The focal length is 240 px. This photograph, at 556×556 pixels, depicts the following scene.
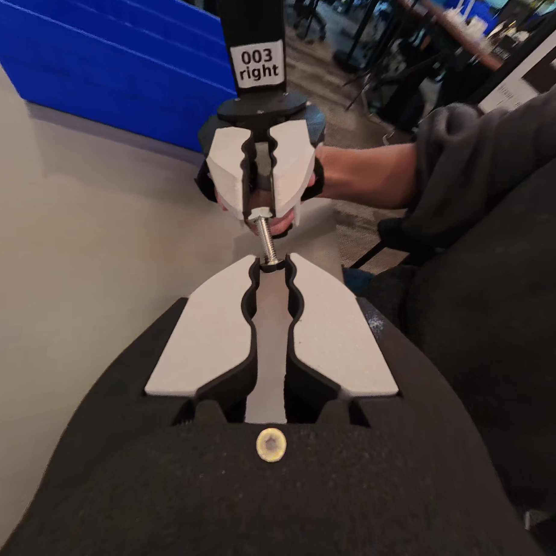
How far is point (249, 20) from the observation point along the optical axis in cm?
16.5

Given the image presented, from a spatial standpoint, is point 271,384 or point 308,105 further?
point 271,384

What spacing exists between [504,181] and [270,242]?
0.352 meters

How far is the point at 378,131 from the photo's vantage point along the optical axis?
242.2 cm

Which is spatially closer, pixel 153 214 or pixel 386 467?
pixel 386 467

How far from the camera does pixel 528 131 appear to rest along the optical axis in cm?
28.3

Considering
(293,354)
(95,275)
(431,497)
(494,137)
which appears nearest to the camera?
(431,497)

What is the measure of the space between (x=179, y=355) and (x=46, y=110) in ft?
1.417

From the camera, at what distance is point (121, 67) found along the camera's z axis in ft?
0.879

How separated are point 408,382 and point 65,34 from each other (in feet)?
1.351

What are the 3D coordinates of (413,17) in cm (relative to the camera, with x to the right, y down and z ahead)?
(119.4, -230.8, 215.0)

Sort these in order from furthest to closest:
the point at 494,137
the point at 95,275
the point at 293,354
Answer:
the point at 494,137 > the point at 95,275 > the point at 293,354

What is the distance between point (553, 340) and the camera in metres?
0.239

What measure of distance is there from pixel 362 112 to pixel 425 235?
2775 mm

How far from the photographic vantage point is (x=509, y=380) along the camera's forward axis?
267mm

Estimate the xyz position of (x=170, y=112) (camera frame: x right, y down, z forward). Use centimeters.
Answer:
(-14.2, -21.6, 31.3)

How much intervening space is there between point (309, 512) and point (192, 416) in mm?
35

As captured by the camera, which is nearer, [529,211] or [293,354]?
[293,354]

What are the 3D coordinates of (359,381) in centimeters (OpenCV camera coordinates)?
(2.1, 2.8, 6.6)

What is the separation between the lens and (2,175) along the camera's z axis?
0.250 m

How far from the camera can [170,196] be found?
0.311 m

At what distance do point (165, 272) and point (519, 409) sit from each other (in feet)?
1.300

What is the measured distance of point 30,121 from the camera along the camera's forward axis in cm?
29.2
